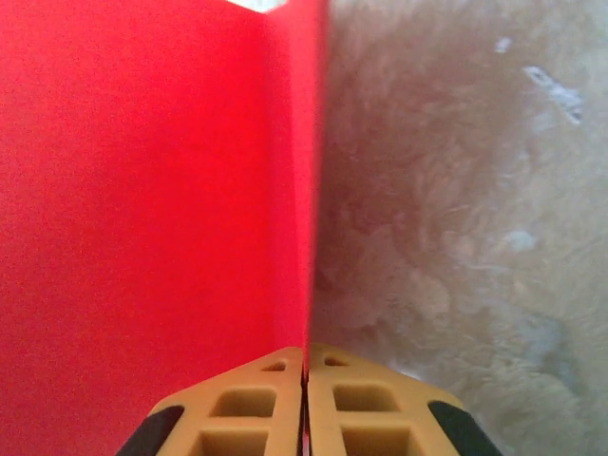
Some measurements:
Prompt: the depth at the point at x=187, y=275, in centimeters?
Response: 10.8 centimeters.

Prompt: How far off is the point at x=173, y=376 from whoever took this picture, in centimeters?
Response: 11.5 centimeters.

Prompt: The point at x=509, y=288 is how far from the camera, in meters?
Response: 0.070 meters.

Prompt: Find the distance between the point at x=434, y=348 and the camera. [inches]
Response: 3.3 inches.

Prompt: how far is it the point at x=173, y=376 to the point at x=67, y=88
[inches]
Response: 3.4 inches.

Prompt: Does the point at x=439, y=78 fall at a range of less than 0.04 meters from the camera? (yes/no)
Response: No.

